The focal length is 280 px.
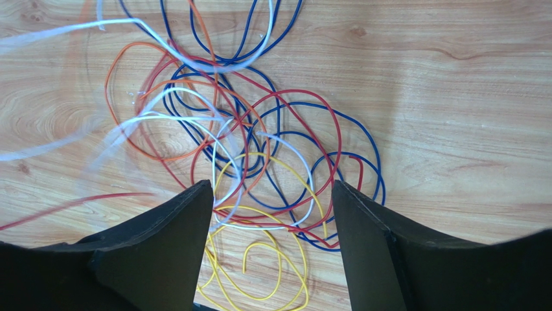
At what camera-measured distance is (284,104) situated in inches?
7.71

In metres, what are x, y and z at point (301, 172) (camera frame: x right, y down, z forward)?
(0.022, 0.015, 0.211)

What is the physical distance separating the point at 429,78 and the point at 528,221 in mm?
110

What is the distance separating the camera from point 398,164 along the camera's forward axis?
18.8 cm

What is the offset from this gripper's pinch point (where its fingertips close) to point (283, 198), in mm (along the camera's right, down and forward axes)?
(9, 18, 70)

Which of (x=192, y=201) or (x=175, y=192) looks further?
(x=175, y=192)

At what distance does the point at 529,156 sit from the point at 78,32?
343 mm

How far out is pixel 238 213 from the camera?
239mm

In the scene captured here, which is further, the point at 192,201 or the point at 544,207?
the point at 544,207

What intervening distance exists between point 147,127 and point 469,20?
9.52 inches

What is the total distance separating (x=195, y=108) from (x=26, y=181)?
0.251 m

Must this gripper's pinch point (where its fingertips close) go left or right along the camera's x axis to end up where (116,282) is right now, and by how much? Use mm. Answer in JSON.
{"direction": "left", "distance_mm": 33}

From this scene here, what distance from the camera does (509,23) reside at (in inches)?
5.88

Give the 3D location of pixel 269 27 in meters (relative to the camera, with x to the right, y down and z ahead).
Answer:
(-0.002, -0.084, 0.186)

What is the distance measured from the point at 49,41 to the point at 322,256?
0.305 metres

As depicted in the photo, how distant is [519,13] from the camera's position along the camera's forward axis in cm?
14.7

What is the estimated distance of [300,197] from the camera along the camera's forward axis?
8.29 inches

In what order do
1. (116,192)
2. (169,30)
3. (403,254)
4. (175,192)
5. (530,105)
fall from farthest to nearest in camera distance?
(116,192)
(175,192)
(169,30)
(530,105)
(403,254)

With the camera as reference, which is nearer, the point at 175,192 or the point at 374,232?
the point at 374,232

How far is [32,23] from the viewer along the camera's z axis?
9.80 inches

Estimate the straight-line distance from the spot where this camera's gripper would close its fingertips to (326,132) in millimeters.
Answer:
68

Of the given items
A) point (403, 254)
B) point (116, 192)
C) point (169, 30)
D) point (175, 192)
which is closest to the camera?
point (403, 254)

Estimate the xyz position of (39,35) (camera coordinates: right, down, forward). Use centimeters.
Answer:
(-21.1, -10.7, 25.0)

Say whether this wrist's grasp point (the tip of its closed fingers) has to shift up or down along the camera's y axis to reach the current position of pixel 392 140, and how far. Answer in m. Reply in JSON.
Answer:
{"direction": "up", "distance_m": 0.026}

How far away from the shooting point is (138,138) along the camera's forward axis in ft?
0.818

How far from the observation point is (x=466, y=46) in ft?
0.519

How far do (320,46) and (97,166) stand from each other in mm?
240
